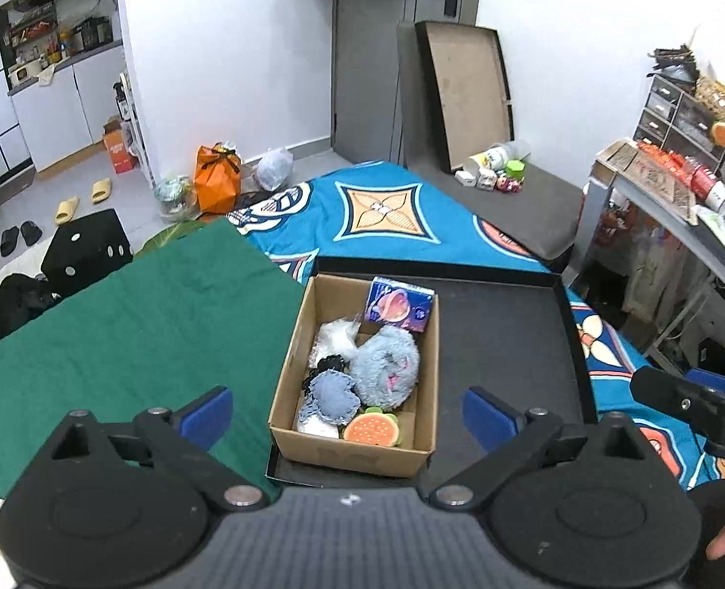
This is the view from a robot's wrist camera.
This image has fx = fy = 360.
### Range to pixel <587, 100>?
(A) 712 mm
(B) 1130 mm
A

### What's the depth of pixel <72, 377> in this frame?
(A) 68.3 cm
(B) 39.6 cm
B

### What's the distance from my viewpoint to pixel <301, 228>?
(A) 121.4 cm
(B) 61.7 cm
B

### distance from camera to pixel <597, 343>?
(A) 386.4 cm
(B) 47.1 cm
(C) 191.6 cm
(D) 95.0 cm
B

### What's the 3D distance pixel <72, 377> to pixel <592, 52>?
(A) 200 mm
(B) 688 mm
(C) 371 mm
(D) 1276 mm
D

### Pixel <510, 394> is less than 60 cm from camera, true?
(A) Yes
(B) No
A

